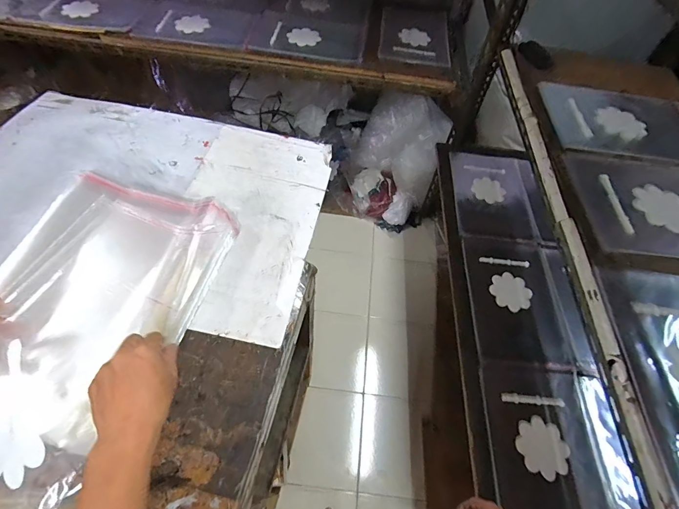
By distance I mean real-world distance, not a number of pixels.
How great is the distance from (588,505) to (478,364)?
0.343 m

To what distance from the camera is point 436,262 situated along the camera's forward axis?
164.8 centimetres

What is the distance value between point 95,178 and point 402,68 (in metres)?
1.106

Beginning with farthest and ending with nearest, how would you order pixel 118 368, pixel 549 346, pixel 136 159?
1. pixel 549 346
2. pixel 136 159
3. pixel 118 368

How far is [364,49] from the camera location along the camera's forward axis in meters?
1.305

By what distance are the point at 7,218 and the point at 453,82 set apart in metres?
1.278

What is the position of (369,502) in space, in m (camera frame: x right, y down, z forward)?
(0.096, 0.808, 1.140)

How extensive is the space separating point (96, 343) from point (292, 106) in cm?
176.2

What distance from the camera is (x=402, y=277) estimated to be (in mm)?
1668

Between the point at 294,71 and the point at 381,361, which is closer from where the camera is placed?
the point at 294,71

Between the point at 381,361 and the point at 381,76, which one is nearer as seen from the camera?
the point at 381,76

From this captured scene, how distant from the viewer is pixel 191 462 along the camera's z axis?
453mm

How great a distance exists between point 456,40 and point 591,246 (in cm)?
137.6

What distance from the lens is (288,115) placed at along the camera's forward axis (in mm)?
1913

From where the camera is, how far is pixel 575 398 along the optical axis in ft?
2.845

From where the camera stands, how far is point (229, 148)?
76.4 centimetres

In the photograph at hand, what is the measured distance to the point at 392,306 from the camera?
5.285 feet

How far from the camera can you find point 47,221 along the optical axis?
564mm

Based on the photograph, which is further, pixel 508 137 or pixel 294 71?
pixel 508 137

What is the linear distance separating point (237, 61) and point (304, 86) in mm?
770

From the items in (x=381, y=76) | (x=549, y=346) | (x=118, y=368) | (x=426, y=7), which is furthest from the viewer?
(x=426, y=7)

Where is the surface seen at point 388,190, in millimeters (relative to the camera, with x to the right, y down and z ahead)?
(247, -321, 1766)

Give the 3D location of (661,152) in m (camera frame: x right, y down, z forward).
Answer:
(0.920, -0.293, 1.003)
